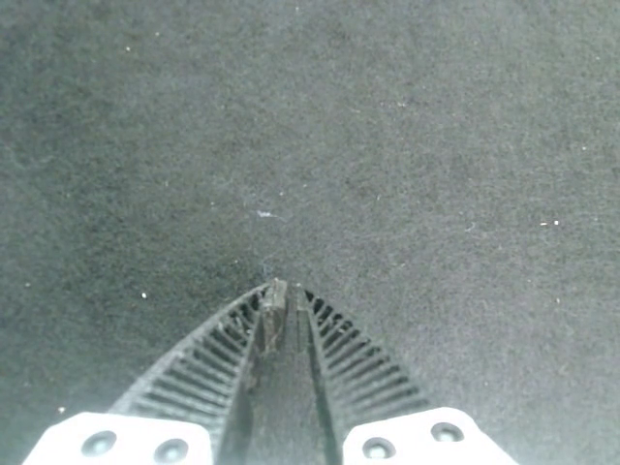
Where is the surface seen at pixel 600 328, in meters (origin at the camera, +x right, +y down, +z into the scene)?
(0.095, 0.033, 0.143)

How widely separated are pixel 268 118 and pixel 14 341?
10.8 centimetres

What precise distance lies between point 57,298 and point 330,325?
0.298 feet

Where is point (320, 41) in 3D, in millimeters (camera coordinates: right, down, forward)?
(5, -64, 152)

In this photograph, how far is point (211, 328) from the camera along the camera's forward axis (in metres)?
0.104

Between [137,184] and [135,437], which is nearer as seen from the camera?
[135,437]

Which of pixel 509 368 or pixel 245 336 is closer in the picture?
pixel 245 336

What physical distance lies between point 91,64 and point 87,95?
1.1cm

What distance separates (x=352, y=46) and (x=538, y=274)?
9.8cm

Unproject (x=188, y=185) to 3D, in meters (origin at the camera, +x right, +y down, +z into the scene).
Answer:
(-0.038, -0.013, 0.144)

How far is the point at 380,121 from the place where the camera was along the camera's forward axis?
149mm

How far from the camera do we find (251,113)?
0.148 metres

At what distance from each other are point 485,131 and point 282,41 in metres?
0.076

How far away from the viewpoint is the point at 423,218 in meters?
0.145

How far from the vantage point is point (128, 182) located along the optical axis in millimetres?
144

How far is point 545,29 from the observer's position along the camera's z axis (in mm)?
154

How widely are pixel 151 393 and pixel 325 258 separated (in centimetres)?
7.1

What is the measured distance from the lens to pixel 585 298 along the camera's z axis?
144mm

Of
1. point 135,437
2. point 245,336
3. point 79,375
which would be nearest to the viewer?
point 135,437

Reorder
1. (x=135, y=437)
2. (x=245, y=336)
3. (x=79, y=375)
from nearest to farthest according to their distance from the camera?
(x=135, y=437) → (x=245, y=336) → (x=79, y=375)

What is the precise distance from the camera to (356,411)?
84mm

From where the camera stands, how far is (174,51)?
0.150 m

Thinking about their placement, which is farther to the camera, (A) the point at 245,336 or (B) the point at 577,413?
(B) the point at 577,413
